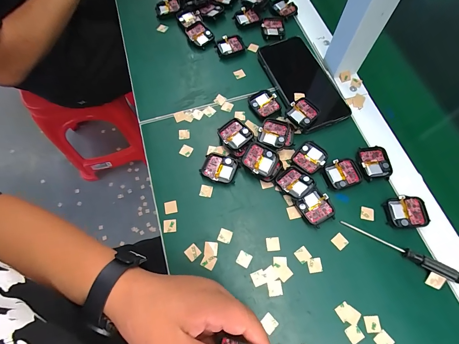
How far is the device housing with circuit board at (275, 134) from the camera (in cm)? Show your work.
Edge pixels: (258, 135), (292, 135)
Actual span: about 4.7 cm
Span in the image = 292 - 258 = 34 px
Focal length: about 260 px
Depth = focal length * actual span / span in the image = 260 * 4.7 / 34 = 35.9 cm
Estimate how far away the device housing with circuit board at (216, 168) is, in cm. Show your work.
Edge pixels: (204, 162), (235, 173)
Actual span: about 4.4 cm
Span in the image = sqrt((235 - 204)^2 + (173 - 162)^2) = 33 px
Depth = focal length * actual span / span in the image = 260 * 4.4 / 33 = 34.7 cm
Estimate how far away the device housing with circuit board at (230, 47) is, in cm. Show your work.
Edge pixels: (215, 46), (244, 46)
Actual span: about 4.8 cm
Span in the image = 244 - 215 = 29 px
Depth = focal length * actual span / span in the image = 260 * 4.8 / 29 = 43.0 cm
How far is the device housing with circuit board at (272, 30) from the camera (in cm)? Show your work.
Edge pixels: (260, 28), (284, 28)
Actual span: about 4.0 cm
Span in the image = 284 - 260 = 24 px
Depth = focal length * actual span / span in the image = 260 * 4.0 / 24 = 43.3 cm
